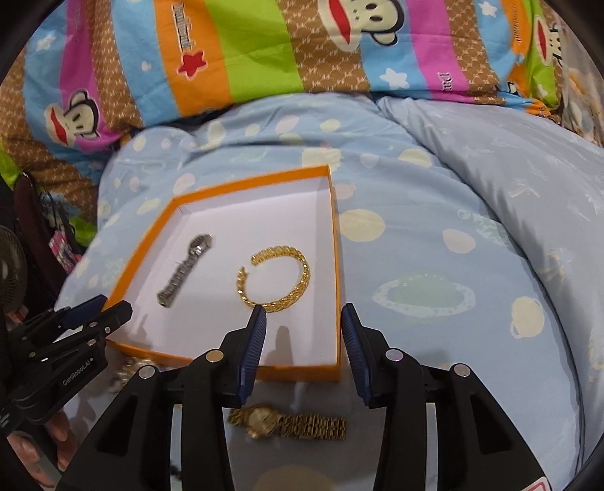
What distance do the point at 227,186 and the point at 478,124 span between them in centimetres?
40.7

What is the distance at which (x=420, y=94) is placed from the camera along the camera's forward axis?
15.67 inches

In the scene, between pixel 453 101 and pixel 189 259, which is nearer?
pixel 189 259

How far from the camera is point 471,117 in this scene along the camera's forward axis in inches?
11.89

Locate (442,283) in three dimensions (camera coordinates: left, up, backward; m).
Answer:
(-0.100, -0.021, -0.146)

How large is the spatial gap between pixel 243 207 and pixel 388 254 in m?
0.171

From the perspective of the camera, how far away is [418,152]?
0.274 meters

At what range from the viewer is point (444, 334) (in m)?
0.121

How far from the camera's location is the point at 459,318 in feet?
0.409

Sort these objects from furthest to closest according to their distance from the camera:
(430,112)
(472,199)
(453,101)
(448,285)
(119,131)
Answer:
(119,131)
(453,101)
(430,112)
(472,199)
(448,285)

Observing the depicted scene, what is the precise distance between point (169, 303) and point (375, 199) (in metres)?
0.223

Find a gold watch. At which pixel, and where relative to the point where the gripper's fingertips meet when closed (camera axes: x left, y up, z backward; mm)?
(289, 420), offset (9, -54, 25)

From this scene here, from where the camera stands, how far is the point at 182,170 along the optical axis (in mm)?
380

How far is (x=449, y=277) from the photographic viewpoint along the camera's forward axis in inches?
5.82

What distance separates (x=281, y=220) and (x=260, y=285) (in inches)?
3.13

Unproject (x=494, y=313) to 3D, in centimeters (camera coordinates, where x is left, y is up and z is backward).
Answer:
(-13.2, -4.1, -11.8)

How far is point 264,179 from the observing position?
25.2 cm

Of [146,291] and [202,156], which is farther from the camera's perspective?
[202,156]
